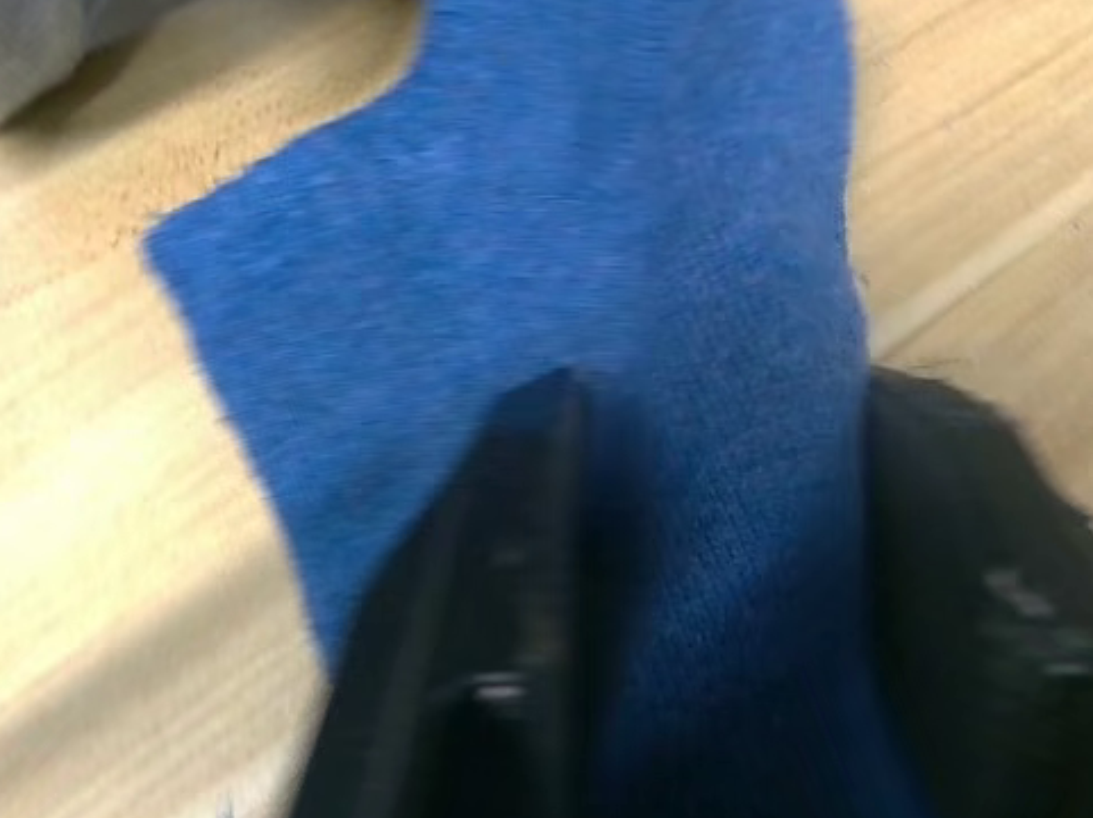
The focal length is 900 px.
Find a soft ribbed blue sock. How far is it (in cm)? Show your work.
Location: (594, 185)
Opposite edges: (227, 408), (865, 345)
Span in the image = √((865 - 227)² + (408 - 345)²) = 641 px
True span ≈ 7.0 cm
Depth = focal length · true span / span in the image = 900 · 7.0 / 641 = 9.8 cm
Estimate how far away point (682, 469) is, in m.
0.086
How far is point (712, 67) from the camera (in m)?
0.113
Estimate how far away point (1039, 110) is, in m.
0.131
